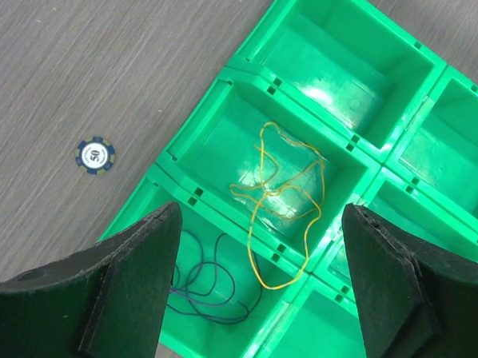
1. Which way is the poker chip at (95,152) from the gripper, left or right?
Left
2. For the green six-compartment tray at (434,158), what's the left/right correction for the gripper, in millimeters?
196 millimeters right
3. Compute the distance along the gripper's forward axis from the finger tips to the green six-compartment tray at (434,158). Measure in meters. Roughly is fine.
About 0.19 meters
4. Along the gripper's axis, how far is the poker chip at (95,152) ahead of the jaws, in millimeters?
About 166 millimeters
